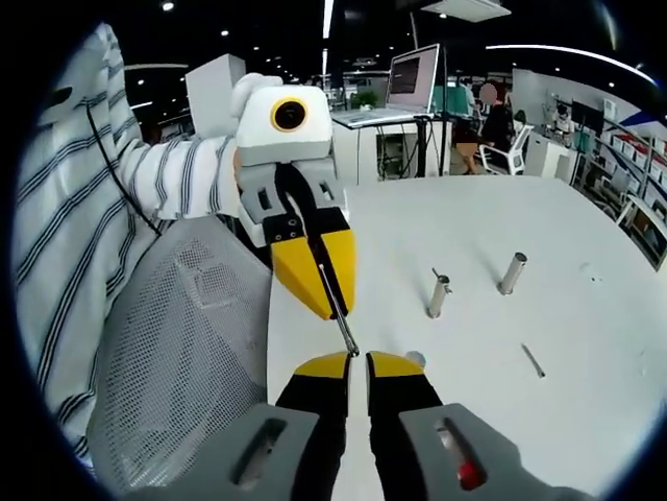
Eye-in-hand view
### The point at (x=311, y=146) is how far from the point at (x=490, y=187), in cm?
57.9 cm

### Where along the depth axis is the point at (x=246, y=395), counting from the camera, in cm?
20.5 cm

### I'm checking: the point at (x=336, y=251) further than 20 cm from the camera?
no

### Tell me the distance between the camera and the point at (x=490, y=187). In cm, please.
51.4 cm

